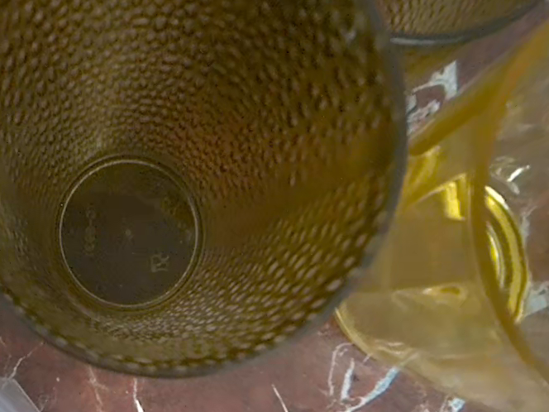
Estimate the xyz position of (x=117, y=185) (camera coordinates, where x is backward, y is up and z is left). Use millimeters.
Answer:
(-180, 7, 50)

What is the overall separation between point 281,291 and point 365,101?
35mm

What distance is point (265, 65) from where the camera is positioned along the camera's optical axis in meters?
0.132

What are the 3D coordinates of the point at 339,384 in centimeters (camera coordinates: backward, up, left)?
(-19.7, -5.6, -2.0)

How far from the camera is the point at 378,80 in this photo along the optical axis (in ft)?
0.359

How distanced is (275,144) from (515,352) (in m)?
0.063

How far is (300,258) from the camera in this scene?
12.1cm

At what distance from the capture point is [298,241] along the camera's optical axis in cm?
12.8

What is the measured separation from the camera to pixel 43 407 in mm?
164

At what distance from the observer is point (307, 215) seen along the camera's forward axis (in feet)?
0.423

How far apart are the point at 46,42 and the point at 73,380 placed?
0.338 ft

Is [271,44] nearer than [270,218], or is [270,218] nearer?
[271,44]

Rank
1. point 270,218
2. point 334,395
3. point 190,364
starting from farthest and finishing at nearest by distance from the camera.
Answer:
point 334,395
point 270,218
point 190,364

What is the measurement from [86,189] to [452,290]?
107mm

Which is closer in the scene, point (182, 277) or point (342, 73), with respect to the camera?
point (342, 73)

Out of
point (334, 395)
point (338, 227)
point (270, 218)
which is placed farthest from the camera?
point (334, 395)

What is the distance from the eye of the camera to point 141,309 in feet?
0.576

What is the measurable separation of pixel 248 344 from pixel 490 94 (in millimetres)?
62

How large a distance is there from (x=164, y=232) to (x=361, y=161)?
0.281 feet

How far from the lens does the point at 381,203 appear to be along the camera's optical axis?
10.4cm

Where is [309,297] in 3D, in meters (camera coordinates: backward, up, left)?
(-0.102, -0.015, -0.005)

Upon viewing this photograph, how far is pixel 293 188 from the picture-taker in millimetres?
138
